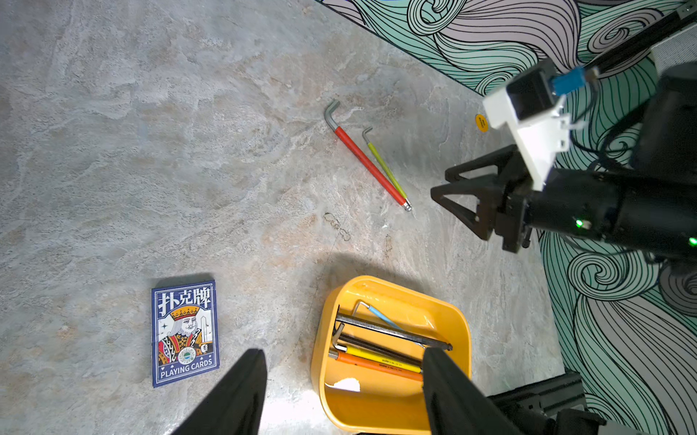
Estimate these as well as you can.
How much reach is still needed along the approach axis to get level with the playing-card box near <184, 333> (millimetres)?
~119 mm
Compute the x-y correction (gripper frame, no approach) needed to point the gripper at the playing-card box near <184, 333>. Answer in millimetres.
169 mm left, 128 mm down
